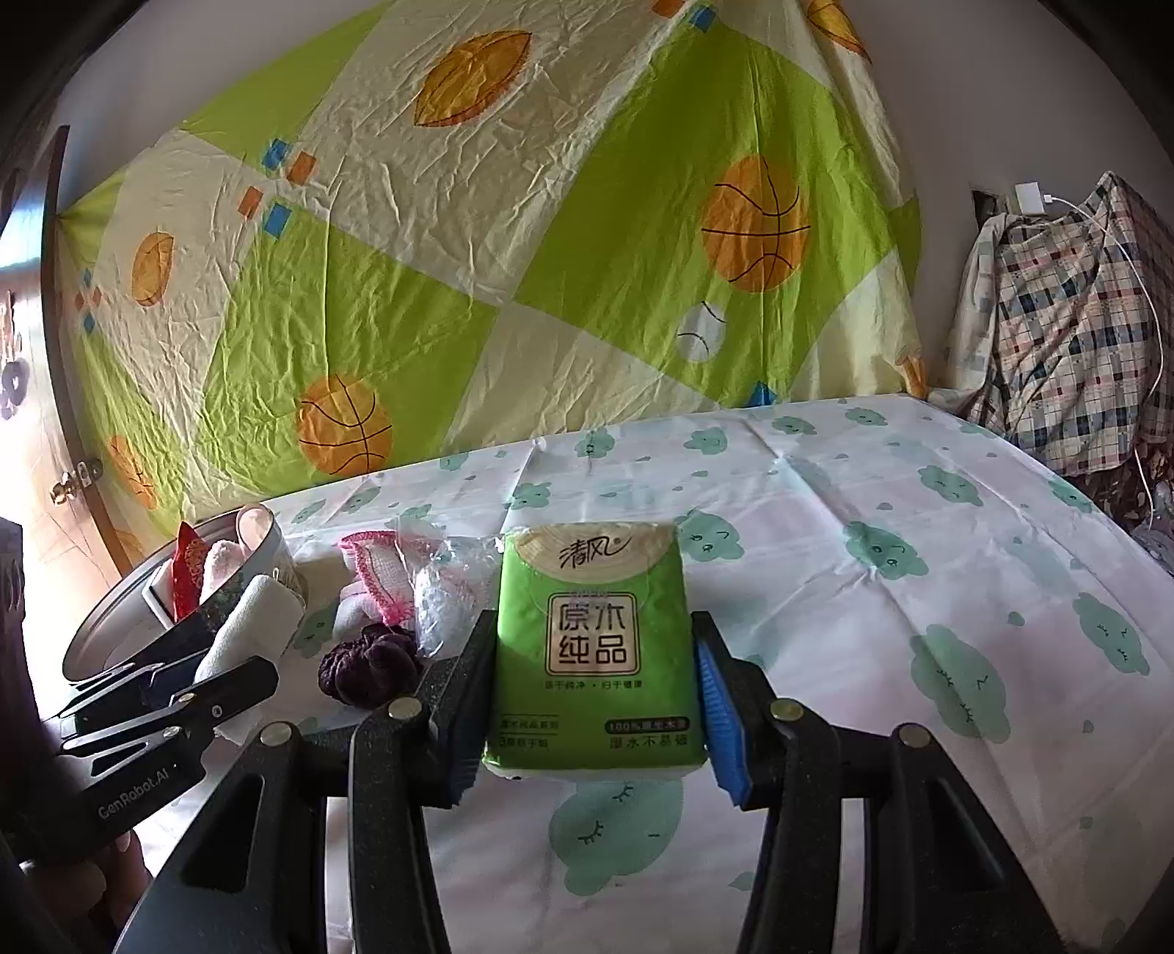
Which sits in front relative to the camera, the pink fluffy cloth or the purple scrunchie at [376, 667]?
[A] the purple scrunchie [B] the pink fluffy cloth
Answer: A
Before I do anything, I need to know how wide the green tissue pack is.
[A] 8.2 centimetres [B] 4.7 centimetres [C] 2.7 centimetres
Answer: B
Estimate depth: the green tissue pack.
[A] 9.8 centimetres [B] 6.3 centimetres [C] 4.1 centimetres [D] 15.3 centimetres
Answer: A
